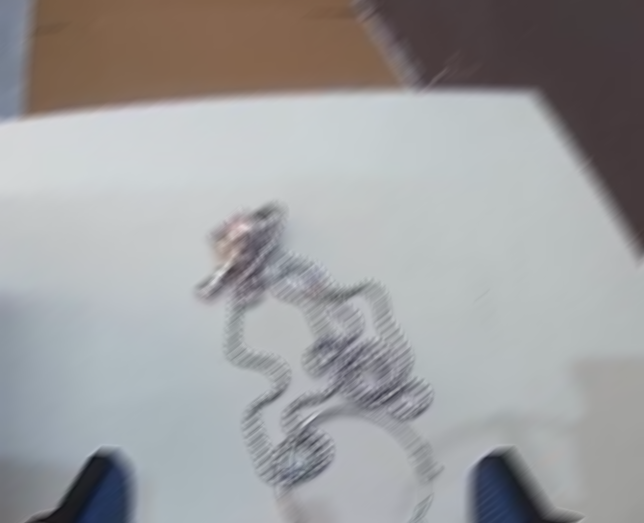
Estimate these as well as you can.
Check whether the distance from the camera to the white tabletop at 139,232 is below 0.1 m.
No.
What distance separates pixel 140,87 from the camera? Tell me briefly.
0.91 m.
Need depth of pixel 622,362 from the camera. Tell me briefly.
I'd estimate 0.24 m.
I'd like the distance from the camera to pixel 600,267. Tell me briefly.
Looks like 0.26 m.
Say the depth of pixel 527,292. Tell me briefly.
0.25 m from the camera.
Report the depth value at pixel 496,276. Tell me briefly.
0.25 m or so.
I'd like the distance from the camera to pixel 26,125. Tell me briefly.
Around 0.24 m.
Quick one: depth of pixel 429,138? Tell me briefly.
That's 0.29 m.
